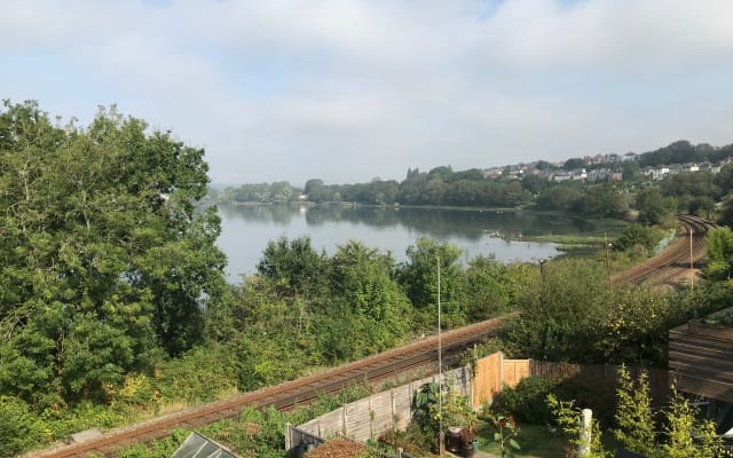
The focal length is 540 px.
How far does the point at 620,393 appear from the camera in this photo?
27.3 feet

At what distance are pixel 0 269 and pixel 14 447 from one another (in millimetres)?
4966

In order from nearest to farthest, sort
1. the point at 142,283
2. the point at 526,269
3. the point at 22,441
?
the point at 22,441
the point at 142,283
the point at 526,269

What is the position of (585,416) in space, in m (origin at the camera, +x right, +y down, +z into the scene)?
(3.83, 3.27, 9.48)

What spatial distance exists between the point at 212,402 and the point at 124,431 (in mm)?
2879

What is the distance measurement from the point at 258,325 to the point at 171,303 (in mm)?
3546

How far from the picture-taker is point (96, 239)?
1588cm

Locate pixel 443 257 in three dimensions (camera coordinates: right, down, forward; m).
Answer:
(3.96, 1.44, 27.80)

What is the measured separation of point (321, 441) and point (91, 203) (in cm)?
1029

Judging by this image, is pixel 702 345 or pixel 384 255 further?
pixel 384 255

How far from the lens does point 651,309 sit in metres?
14.2

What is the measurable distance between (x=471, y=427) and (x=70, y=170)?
13.5m

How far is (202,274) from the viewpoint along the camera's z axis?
20859mm

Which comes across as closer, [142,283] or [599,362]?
[599,362]

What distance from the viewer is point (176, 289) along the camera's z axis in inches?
790

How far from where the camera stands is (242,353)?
63.9 ft

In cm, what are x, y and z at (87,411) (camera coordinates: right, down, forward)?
(-798, 523, 1552)

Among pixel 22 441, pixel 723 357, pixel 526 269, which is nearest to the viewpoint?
pixel 723 357

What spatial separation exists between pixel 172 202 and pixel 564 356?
47.5 feet

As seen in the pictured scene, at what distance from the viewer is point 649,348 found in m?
14.1

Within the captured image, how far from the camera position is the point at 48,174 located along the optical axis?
621 inches

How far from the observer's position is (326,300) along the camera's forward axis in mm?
24016

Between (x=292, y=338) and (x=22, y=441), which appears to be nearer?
(x=22, y=441)
